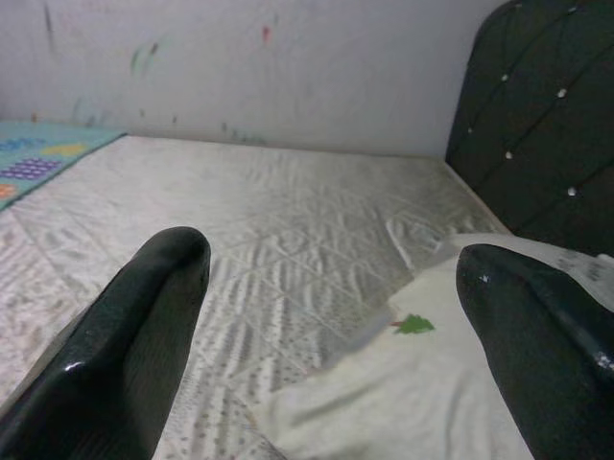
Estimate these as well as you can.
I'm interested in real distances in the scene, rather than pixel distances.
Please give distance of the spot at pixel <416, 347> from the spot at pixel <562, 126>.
68.0 cm
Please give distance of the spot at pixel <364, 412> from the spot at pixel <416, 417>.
5.4 cm
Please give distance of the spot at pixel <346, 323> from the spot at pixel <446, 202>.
62.6 cm
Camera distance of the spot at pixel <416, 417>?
37.8 cm
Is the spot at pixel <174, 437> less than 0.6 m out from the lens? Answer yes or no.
yes
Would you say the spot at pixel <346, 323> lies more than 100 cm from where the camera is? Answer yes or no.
no
